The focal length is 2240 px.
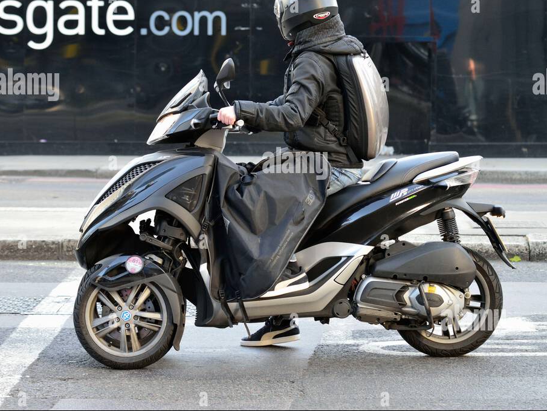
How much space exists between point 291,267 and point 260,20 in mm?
23416

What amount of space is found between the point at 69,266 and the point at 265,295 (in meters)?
6.20

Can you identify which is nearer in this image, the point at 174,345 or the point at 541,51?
the point at 174,345

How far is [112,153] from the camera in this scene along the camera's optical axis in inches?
1363

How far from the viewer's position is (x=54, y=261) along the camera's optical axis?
17.3 m

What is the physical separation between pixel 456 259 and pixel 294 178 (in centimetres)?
96

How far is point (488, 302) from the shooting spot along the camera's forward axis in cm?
1142

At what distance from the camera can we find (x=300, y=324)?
1303 centimetres

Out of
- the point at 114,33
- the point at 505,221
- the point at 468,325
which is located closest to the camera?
the point at 468,325

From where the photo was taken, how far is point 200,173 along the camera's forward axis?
10800 mm

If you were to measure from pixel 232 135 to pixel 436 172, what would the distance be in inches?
895

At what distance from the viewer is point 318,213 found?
425 inches

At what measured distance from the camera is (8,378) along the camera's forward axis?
10.7 meters

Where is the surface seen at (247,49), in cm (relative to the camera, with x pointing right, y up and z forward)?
(-40, 239, 3430)

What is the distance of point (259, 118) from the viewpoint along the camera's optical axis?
10.5 m

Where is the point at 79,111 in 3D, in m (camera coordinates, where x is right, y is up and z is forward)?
(-3.00, 1.46, 34.55)

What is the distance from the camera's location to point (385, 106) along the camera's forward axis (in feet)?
36.4

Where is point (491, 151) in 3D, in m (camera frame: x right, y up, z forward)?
(3.38, 0.84, 34.68)

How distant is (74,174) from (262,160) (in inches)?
801

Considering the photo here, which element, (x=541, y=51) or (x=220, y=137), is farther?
(x=541, y=51)
